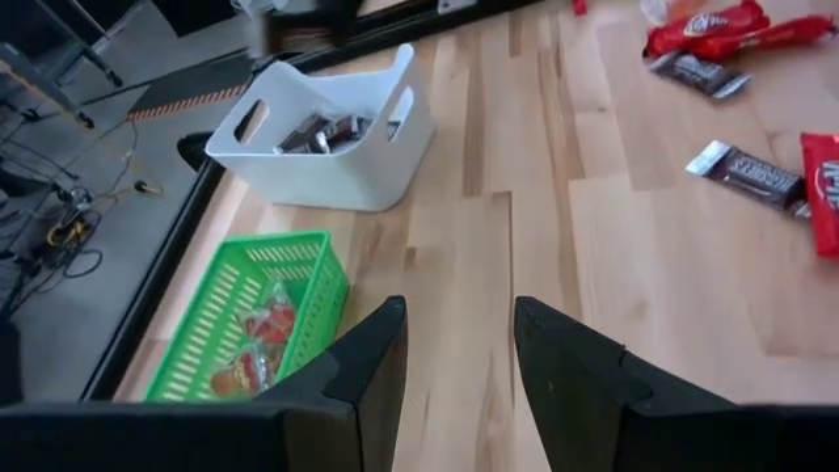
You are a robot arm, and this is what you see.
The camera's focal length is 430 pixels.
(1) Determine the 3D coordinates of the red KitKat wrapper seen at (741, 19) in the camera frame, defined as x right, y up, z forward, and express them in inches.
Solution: (9.9, 6.9, 13.1)
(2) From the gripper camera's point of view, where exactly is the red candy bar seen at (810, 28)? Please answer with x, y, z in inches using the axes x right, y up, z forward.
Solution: (11.1, 6.0, 12.0)
